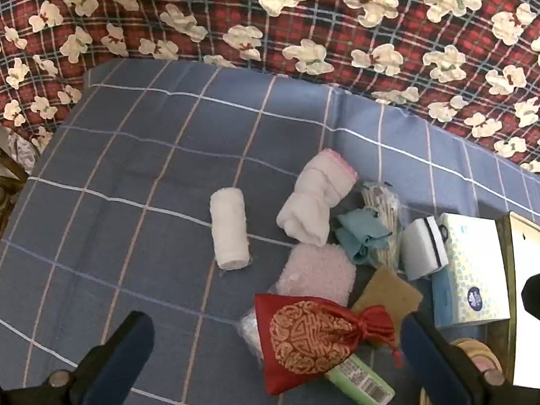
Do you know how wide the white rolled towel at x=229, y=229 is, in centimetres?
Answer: around 3.5 cm
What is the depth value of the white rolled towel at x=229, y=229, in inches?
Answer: around 11.4 in
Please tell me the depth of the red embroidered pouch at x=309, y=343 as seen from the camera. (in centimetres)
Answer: around 21.2 cm
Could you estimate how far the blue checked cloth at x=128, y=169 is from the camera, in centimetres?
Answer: around 32.5 cm
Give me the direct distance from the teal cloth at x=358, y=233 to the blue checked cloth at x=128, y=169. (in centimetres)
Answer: around 27.3 cm
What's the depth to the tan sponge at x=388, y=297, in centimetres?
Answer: around 27.1 cm
